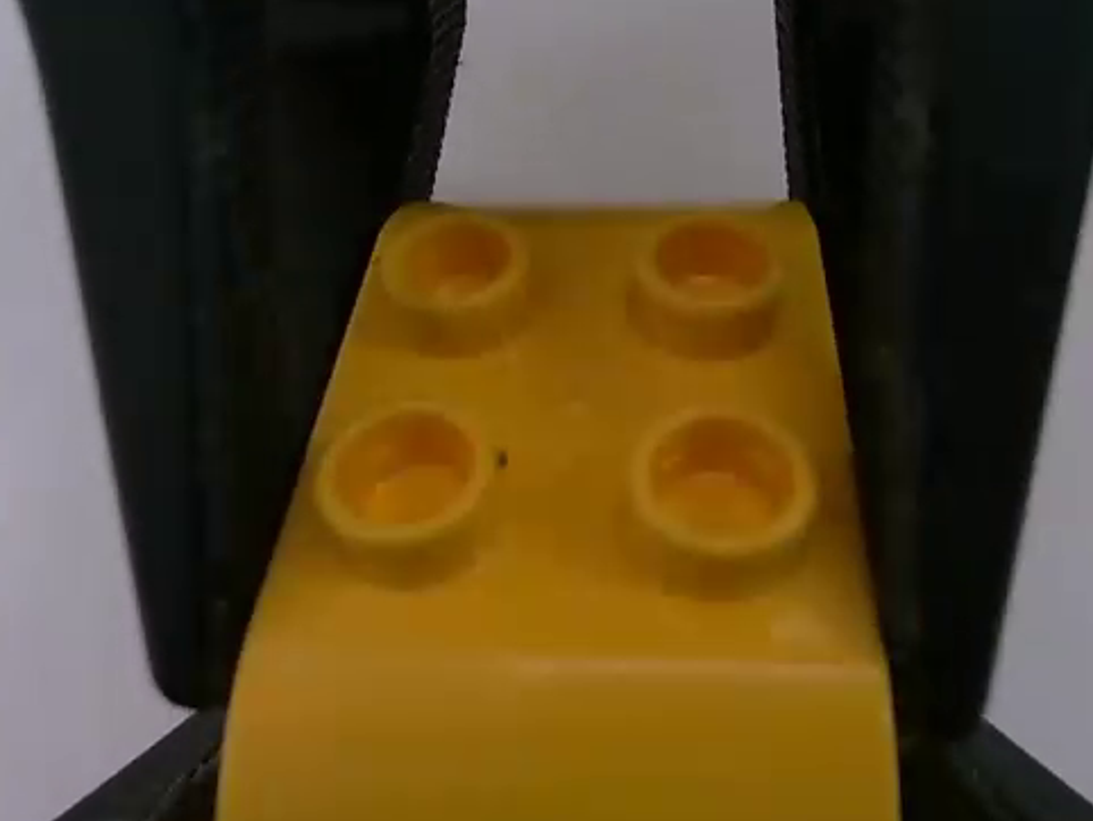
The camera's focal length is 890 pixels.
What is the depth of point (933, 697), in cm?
4.7
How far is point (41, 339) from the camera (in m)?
0.147
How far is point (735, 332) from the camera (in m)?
0.059
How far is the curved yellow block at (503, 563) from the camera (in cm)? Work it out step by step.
True size ≈ 3.3 cm
Opposite edges: (273, 563), (865, 563)
Size in the image = 865 - 273 = 592 px
Distance = focal length · true size / size in the image = 890 · 3.3 / 592 = 5.0 cm
